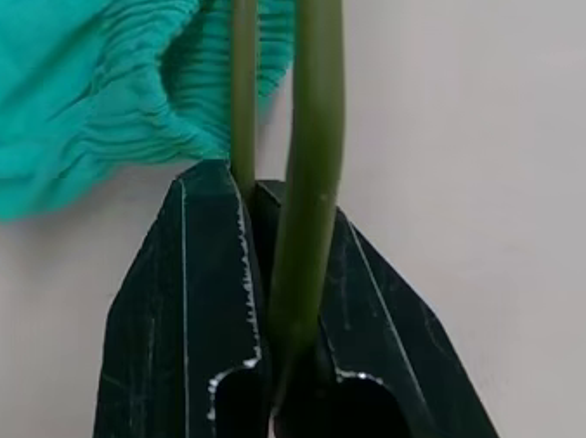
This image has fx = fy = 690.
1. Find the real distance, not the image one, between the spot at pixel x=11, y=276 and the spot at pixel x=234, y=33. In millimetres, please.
Approx. 84 mm
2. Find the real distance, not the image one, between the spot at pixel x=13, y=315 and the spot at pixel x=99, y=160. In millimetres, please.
Approx. 53 mm
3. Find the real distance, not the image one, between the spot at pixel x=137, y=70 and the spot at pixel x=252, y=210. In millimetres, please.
Approx. 38 mm
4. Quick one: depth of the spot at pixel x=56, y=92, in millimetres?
Approx. 137 mm
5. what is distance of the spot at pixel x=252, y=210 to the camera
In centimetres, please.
Approx. 8.5 cm
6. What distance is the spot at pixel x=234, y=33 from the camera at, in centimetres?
Approx. 9.8 cm
